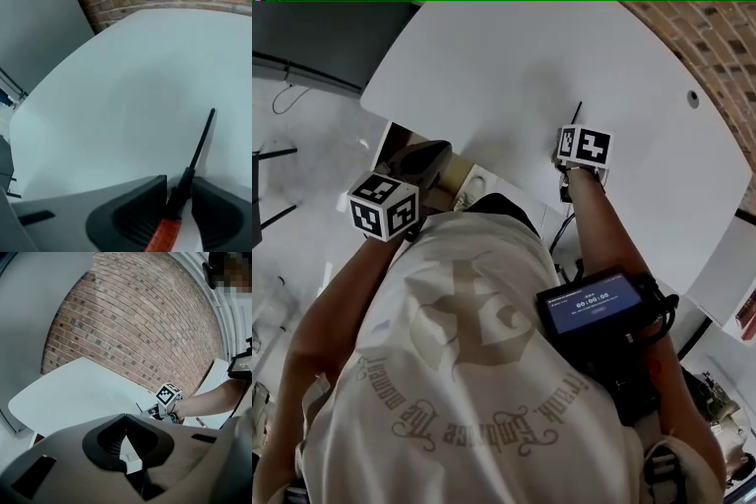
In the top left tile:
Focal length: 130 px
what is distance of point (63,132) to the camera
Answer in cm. approximately 22.3 cm
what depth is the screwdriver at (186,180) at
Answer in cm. approximately 10.6 cm
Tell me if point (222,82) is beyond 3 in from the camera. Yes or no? yes
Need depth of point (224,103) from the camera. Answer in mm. approximately 121 mm
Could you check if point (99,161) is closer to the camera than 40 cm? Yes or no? yes
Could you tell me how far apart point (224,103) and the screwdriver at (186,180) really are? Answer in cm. approximately 9.9 cm
